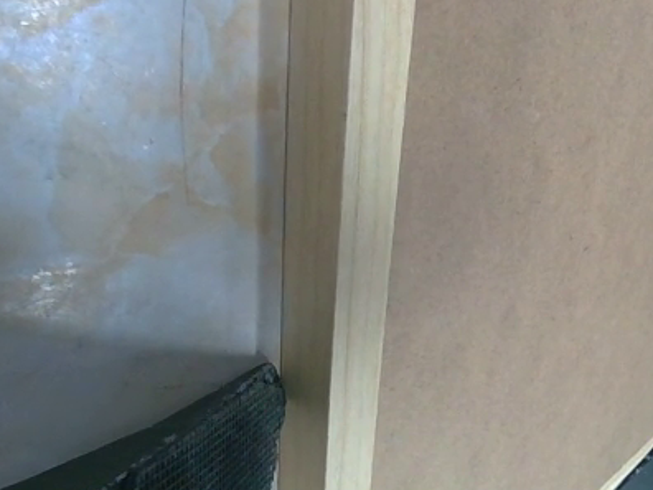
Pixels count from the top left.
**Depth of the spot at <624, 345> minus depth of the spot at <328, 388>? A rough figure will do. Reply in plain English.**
Relative to the spot at <328, 388>, the spot at <624, 345> is further back by 146 mm.

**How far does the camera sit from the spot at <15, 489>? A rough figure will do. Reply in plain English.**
Looking through the camera, the spot at <15, 489> is about 88 mm away.

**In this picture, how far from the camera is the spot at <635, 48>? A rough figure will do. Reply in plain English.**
Along the camera's viewing axis, the spot at <635, 48> is 211 mm out.

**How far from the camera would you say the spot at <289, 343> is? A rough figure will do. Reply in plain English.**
The z-distance from the camera to the spot at <289, 343> is 149 mm.

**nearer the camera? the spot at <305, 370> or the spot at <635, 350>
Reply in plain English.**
Between the spot at <305, 370> and the spot at <635, 350>, the lens is nearest to the spot at <305, 370>.

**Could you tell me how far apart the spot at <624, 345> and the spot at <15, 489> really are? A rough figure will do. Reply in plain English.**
distance from the spot at <624, 345> to the spot at <15, 489> is roughly 261 mm

